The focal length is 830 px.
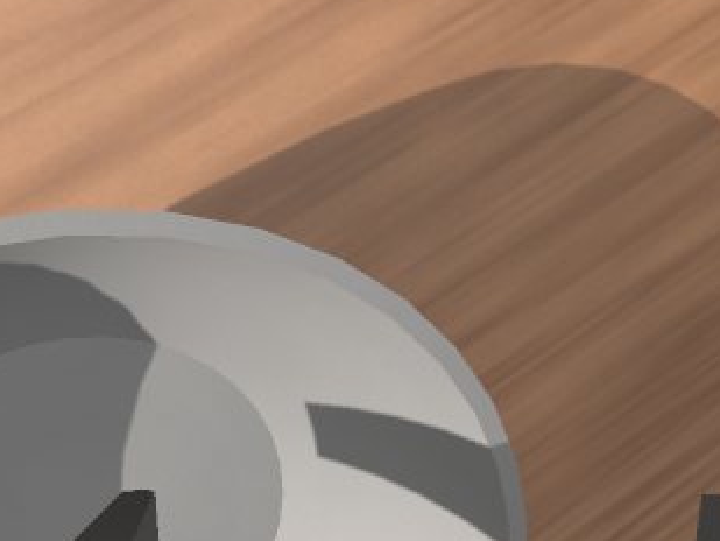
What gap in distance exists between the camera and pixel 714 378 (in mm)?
187

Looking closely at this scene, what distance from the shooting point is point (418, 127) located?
0.14 metres

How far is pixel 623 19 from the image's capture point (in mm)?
148

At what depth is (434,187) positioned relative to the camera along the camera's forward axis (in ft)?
0.48

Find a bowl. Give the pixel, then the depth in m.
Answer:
[5, 427], 0.130 m

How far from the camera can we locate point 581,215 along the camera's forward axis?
160mm

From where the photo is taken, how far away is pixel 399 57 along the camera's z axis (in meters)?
0.14
